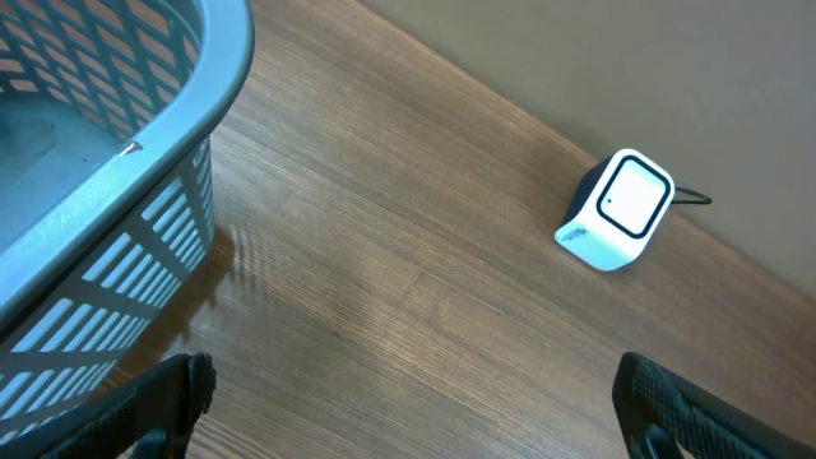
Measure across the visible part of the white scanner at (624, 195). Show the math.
Physical size ≈ 13.8 cm
Edges: (585, 260), (646, 159)
Size in pixels = √((646 - 585)² + (260 - 159)²) = 118 px
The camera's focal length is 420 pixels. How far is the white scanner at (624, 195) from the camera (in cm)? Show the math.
Distance = focal length × physical size / size in pixels = 420 × 13.8 / 118 = 49.1 cm
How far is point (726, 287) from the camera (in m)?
0.578
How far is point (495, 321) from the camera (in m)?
0.465
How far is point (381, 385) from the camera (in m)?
0.410
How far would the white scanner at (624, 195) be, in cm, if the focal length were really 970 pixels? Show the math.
Distance = focal length × physical size / size in pixels = 970 × 13.8 / 118 = 113.4 cm
